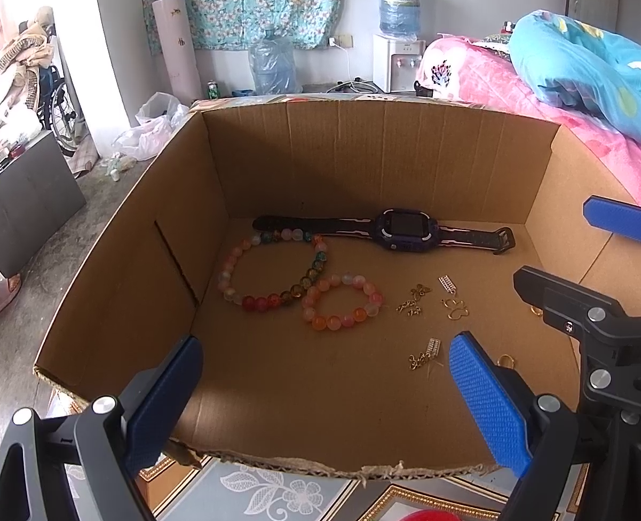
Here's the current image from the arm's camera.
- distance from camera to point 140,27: 144 centimeters.
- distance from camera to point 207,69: 186 centimeters.
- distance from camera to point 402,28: 158 centimeters.
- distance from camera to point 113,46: 122 centimeters.
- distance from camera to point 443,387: 20 centimeters.
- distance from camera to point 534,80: 43 centimeters.
